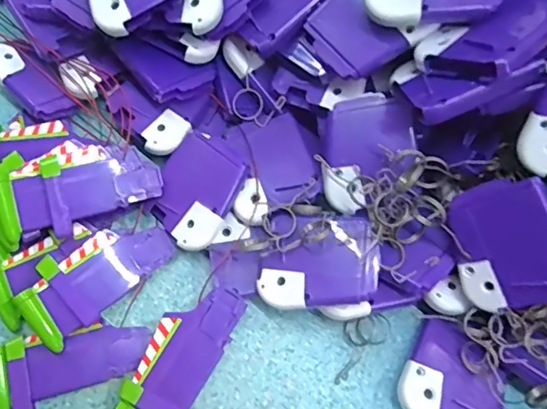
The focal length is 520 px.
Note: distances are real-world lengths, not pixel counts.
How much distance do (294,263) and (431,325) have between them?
8.5 cm

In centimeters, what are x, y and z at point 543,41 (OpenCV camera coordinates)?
(12.1, -7.4, 25.3)

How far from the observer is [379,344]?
30.7cm

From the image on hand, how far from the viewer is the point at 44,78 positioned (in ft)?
1.050

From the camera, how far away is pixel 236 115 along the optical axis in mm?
321

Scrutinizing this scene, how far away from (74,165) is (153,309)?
0.095 m

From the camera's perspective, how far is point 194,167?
12.05 inches

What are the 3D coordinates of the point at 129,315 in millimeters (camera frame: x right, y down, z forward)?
(-83, 64, 296)

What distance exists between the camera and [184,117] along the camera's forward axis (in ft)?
1.036

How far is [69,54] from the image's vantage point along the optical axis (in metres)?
0.310

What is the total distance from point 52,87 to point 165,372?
0.189m

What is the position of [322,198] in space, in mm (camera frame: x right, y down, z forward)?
(27, -3, 304)

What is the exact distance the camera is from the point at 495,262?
0.276 metres

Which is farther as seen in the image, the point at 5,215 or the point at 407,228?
the point at 407,228

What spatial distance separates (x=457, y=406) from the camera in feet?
0.948

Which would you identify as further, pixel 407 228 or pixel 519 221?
pixel 407 228

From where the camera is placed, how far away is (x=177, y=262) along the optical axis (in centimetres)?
31.2

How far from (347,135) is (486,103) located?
69 mm

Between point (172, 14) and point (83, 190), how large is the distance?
0.109 meters

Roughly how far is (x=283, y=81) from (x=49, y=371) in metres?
0.213

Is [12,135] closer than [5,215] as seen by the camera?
No
